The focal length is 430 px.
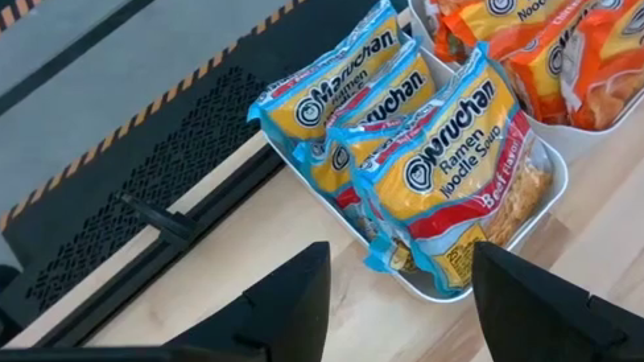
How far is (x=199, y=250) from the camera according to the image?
15.24 inches

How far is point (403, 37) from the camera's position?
335mm

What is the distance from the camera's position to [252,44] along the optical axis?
1501 mm

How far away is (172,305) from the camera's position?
0.37 metres

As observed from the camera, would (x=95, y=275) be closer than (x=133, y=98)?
Yes

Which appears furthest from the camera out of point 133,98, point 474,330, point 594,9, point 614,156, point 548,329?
point 133,98

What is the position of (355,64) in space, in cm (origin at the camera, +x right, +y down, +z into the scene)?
(2.6, -8.7, 31.8)

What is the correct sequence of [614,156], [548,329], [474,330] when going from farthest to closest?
[614,156]
[474,330]
[548,329]

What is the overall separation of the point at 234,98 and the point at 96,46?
117.6 centimetres

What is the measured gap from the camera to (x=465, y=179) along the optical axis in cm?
26.9

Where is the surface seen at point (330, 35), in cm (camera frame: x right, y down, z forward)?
(3.2, -49.4, 145.9)

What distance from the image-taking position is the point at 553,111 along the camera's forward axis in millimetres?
321

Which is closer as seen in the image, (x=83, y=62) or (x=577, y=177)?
(x=577, y=177)

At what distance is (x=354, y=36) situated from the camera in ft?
1.04

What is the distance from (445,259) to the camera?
0.27 m

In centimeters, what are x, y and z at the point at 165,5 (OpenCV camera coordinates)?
(-59.6, -67.2, 170.6)

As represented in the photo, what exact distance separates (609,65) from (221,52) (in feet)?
4.82

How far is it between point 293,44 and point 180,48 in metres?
0.45

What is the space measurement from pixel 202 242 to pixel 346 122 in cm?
17.7

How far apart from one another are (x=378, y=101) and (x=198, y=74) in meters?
1.36

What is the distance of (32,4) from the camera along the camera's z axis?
1786 mm

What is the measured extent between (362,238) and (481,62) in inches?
5.82
